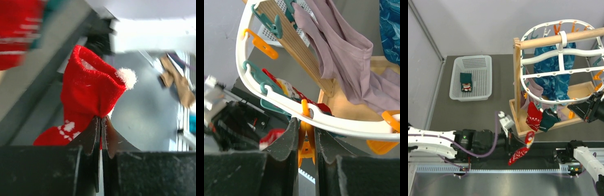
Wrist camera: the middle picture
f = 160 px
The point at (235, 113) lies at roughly 34.6 cm from the camera.
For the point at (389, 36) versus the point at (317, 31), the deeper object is the point at (389, 36).
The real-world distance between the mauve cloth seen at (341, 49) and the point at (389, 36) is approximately 15.5 cm.
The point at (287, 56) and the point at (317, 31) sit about 45.9 cm from each other.
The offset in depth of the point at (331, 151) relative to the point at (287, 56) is -67.4 cm.
